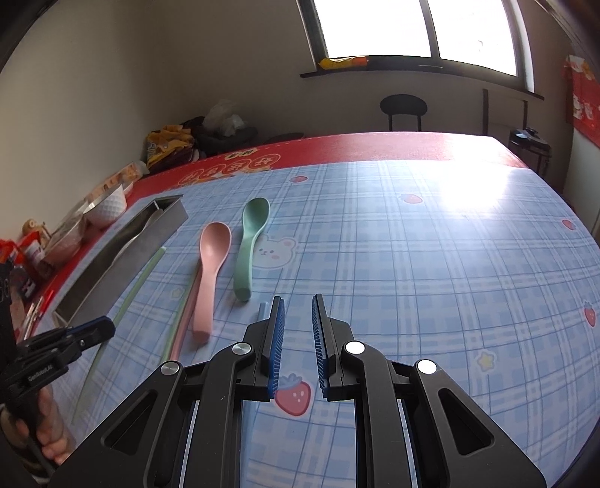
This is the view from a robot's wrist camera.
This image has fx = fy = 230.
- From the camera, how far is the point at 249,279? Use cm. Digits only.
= 19.8
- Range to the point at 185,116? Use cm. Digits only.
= 118.1
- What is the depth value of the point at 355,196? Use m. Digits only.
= 0.289
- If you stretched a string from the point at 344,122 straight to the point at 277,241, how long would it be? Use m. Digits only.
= 1.126
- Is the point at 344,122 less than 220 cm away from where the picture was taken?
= yep
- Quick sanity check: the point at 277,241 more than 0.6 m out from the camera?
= nope
